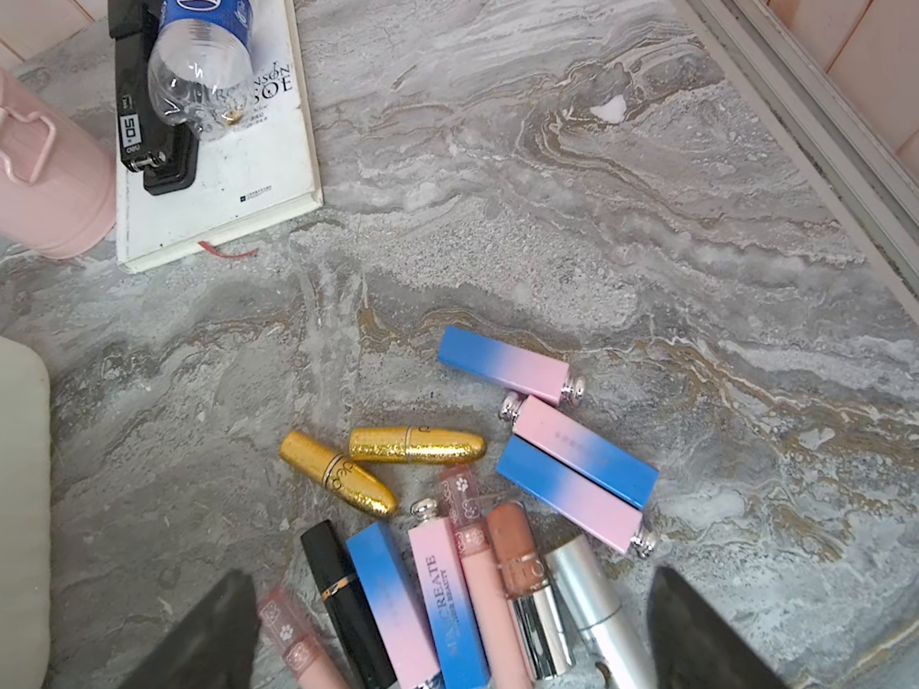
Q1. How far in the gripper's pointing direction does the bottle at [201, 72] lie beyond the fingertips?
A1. 28.5 cm

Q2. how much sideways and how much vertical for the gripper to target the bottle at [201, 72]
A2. 16.2 cm to the left, 6.7 cm up

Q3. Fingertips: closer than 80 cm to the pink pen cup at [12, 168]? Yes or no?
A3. Yes

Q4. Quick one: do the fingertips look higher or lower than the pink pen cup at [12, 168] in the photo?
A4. Lower

